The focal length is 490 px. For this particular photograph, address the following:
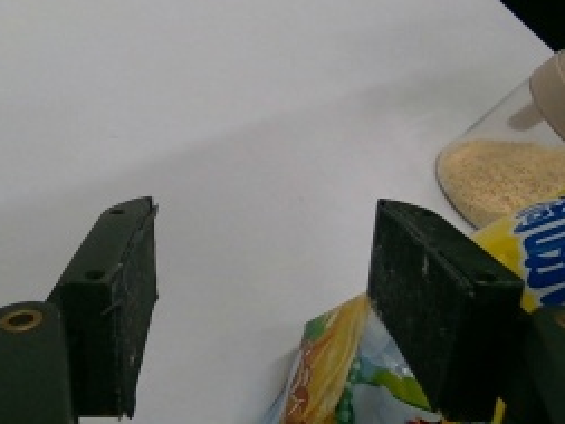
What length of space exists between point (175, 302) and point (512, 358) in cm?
14.7

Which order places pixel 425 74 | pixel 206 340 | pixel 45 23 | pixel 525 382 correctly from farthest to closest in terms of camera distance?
pixel 425 74, pixel 45 23, pixel 206 340, pixel 525 382

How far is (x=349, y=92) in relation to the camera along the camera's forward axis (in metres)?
0.347

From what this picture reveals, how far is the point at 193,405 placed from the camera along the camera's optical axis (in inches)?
7.12

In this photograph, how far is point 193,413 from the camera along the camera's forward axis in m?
0.179

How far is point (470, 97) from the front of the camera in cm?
42.3

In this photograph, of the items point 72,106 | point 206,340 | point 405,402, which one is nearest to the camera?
point 405,402

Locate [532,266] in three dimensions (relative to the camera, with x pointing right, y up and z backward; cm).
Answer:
(6.4, -1.4, -13.5)

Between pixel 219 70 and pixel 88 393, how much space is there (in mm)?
249

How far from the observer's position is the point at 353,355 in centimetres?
15.7

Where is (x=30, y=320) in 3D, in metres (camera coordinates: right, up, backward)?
(-0.036, -0.016, -0.065)

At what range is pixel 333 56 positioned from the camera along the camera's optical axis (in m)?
0.361

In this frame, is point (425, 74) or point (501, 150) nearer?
point (501, 150)

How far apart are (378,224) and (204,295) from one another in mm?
118

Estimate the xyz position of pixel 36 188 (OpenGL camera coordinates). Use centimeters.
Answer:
(-10.5, 1.0, -19.6)

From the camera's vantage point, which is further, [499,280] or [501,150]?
[501,150]

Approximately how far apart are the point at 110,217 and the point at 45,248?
0.110 m

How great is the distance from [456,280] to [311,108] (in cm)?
24.9

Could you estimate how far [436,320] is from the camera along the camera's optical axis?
8.5cm

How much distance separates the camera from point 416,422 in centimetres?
13.5

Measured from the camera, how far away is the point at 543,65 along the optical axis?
0.292 metres

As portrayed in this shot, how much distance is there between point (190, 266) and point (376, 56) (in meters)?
0.253

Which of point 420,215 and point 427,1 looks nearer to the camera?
point 420,215
